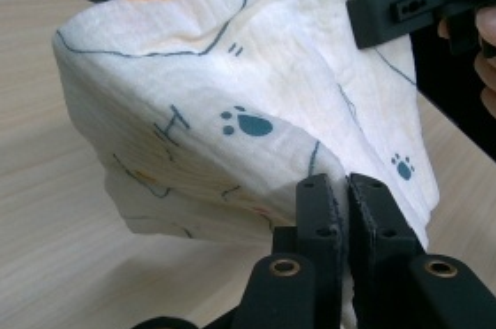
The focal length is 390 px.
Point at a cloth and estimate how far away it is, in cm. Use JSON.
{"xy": [220, 101], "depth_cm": 10.4}
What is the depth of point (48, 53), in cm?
29.7
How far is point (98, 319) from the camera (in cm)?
21.6
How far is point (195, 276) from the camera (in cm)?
25.0
